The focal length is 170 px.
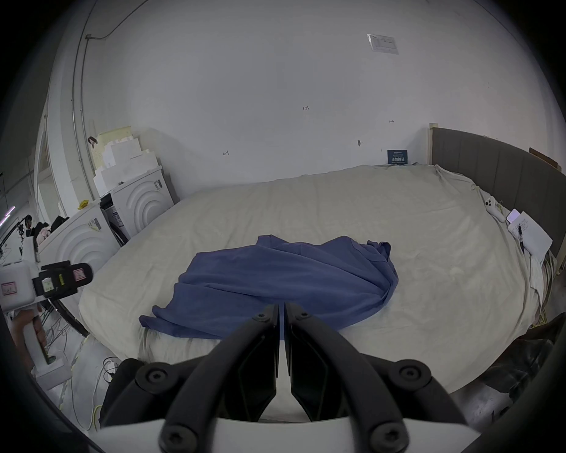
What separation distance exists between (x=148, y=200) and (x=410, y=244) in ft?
5.118

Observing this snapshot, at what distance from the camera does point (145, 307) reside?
361mm

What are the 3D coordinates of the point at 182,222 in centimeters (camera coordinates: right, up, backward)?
(-52.9, 2.3, -82.0)

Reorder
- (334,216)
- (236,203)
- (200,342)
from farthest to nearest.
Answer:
(236,203)
(334,216)
(200,342)

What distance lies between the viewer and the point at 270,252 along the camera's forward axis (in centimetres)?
43.9

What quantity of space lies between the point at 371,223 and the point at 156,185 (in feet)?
4.941

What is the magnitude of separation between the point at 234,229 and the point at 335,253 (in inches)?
15.43

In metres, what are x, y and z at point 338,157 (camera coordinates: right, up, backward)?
(0.399, 0.495, -1.146)

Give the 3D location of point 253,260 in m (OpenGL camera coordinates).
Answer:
(-0.076, -0.088, -0.441)

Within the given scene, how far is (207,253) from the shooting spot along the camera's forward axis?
0.521m

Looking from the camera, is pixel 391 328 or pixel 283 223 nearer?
pixel 391 328

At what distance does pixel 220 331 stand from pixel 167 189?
143.5 centimetres

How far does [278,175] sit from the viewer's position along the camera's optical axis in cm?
126.9

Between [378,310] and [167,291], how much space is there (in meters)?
0.527

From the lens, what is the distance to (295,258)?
409 mm

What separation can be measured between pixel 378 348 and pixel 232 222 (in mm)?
647

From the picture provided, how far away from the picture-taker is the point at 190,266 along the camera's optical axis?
48.3cm

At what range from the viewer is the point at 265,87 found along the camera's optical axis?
0.945 m

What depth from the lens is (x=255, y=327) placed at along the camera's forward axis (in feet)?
0.244

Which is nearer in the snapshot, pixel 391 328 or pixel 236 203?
pixel 391 328

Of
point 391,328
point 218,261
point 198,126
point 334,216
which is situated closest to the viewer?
point 391,328

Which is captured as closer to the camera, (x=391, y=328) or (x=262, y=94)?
(x=391, y=328)

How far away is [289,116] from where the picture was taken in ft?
3.420
